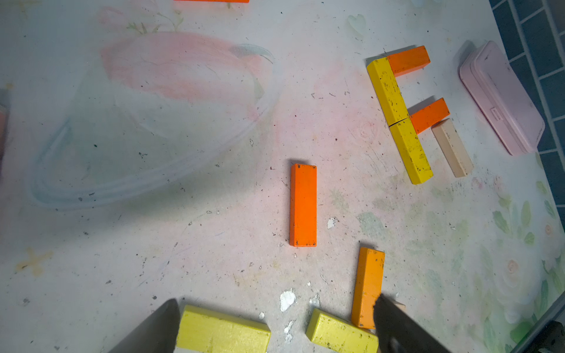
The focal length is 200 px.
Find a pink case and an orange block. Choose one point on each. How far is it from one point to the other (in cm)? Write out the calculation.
Pink case: pixel (487, 75), depth ≈ 33.5 cm
Orange block: pixel (303, 173), depth ≈ 22.9 cm
Difference across the image ≈ 36.4 cm
Depth difference = 33.5 - 22.9 = 10.6 cm
Distance = sqrt(difference across the image^2 + depth difference^2) = sqrt(36.4^2 + 10.6^2) = 37.9 cm
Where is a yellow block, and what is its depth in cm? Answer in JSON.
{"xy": [210, 331], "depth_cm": 18.6}
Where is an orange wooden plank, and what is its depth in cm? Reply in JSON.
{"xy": [434, 113], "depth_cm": 30.7}
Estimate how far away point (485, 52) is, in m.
0.341
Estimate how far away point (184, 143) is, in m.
0.208
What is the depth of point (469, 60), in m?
0.350
